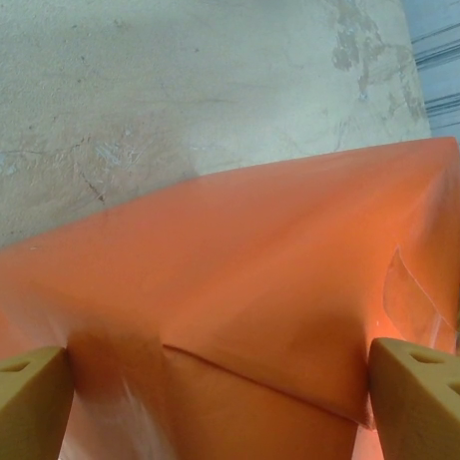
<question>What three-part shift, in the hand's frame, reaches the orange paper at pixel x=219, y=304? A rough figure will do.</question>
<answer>1 millimeter right / 28 millimeters up / 14 millimeters back</answer>
